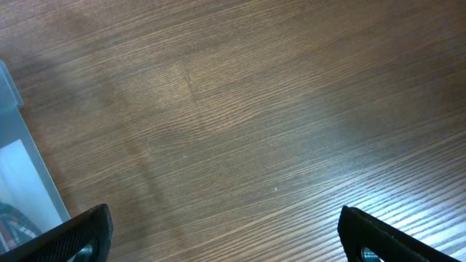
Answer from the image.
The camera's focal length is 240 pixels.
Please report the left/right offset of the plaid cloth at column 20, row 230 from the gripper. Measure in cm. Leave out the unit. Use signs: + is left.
24.9

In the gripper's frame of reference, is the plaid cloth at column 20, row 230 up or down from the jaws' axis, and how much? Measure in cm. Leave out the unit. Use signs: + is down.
15.1

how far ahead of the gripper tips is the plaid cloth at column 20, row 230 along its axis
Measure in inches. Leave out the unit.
5.1

